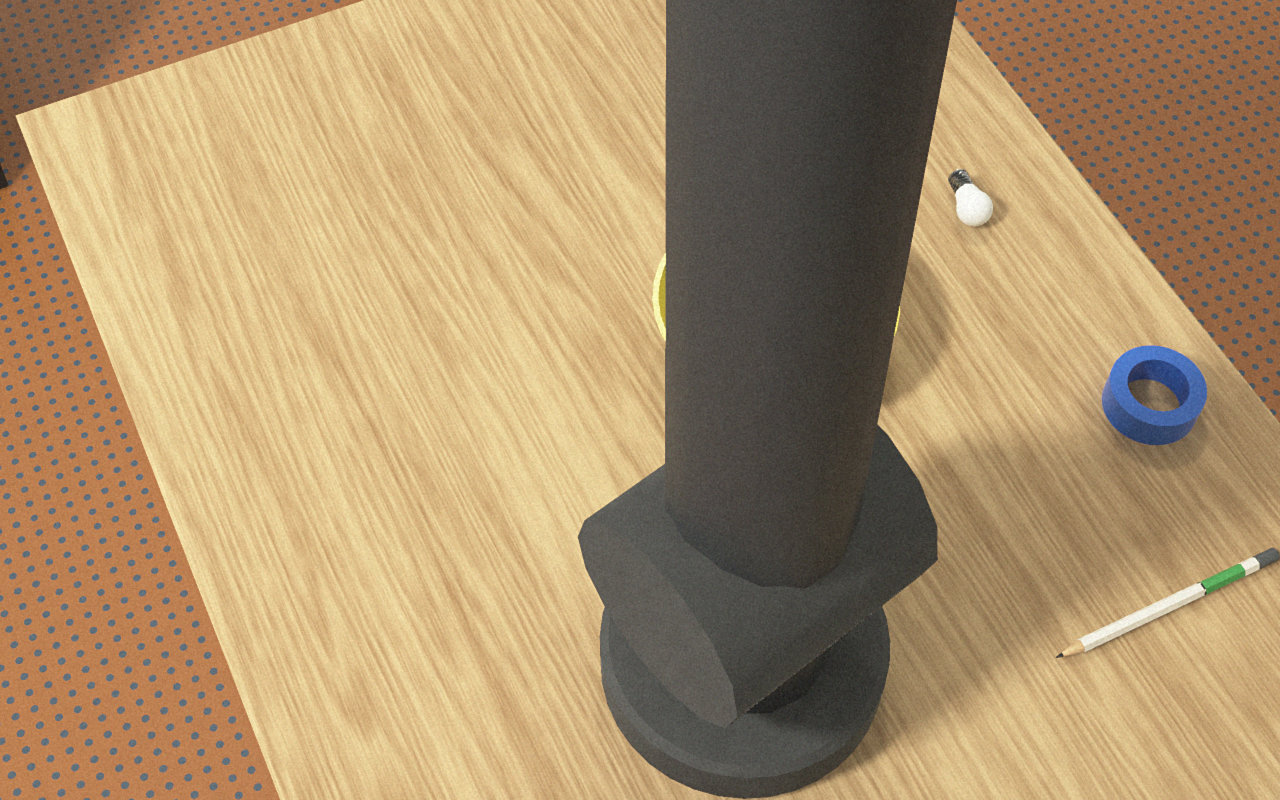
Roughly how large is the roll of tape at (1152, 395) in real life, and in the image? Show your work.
Real span ≈ 5.4 cm
Opposite edges: (1131, 439), (1175, 351)
Span in pixels = sqrt((1175 - 1131)^2 + (439 - 351)^2) = 98 px
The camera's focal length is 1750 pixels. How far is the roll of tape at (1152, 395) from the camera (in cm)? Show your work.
Distance from the camera = focal length * real span / span in pixels = 1750 * 5.4 / 98 = 96.4 cm
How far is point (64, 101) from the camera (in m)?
1.031
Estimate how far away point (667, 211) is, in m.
0.540
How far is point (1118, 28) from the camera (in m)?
2.032
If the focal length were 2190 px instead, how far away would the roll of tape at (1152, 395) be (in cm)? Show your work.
Distance from the camera = focal length * real span / span in pixels = 2190 * 5.4 / 98 = 120.7 cm
